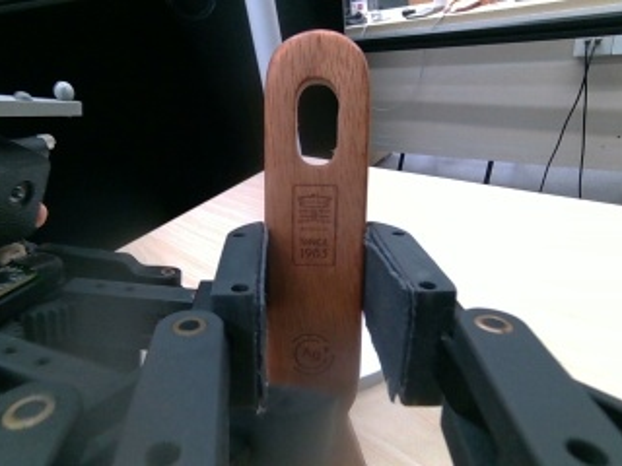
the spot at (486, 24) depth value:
102.9 cm
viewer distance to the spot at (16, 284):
11.8 cm
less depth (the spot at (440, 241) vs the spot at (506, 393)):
the spot at (506, 393)
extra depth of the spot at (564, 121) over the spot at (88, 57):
71.1 cm
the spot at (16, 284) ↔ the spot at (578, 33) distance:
109.0 cm
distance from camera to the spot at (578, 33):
90.2 cm
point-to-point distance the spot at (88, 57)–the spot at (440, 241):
57.8 cm
